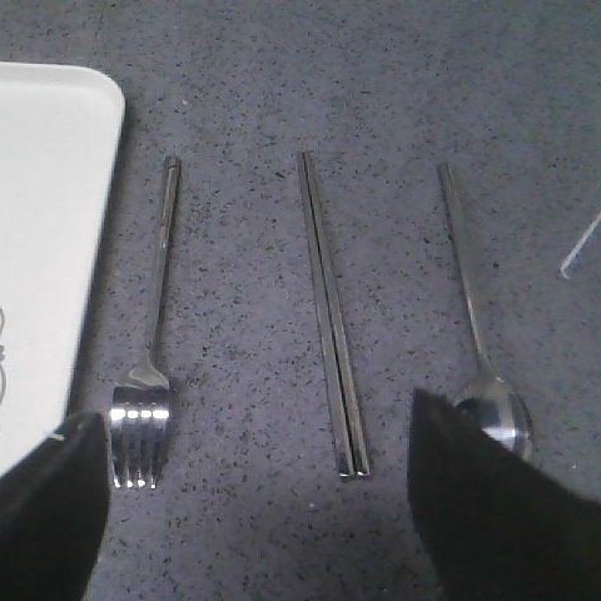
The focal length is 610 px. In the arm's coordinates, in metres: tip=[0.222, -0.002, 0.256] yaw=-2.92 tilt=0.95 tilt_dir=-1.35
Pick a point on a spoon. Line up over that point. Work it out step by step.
Spoon: pixel (488, 400)
Spot straight below the gripper: (267, 582)
Error right in the image ≈ 0.102 m
Error up in the image ≈ 0.073 m
Image right, in the arm's axes = (cos(yaw), sin(yaw)) = (cos(-2.92), sin(-2.92)) = (-0.976, -0.220)
Image up, in the arm's axes = (-sin(yaw), cos(yaw)) = (0.220, -0.976)
Move = error right × image right + error up × image up = 0.102 × (-0.976, -0.220) + 0.073 × (0.220, -0.976) = (-0.083, -0.094) m
Target = tip + move = (0.222, -0.002) + (-0.083, -0.094) = (0.139, -0.096) m
Distance to move = √((-0.083)² + (-0.094)²) = 0.125 m
Lined up before moving (within 0.02 m)? 0.125 ≥ 0.02, so no
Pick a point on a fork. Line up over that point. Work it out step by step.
Fork: pixel (144, 393)
Spot straight below the gripper: (267, 582)
Error right in the image ≈ -0.053 m
Error up in the image ≈ 0.075 m
Image right, in the arm's axes = (cos(yaw), sin(yaw)) = (cos(-2.92), sin(-2.92)) = (-0.976, -0.220)
Image up, in the arm's axes = (-sin(yaw), cos(yaw)) = (0.220, -0.976)
Move = error right × image right + error up × image up = -0.053 × (-0.976, -0.220) + 0.075 × (0.220, -0.976) = (0.068, -0.062) m
Target = tip + move = (0.222, -0.002) + (0.068, -0.062) = (0.290, -0.064) m
Distance to move = √(0.068² + (-0.062)²) = 0.092 m
Lined up before moving (within 0.02 m)? 0.092 ≥ 0.02, so no
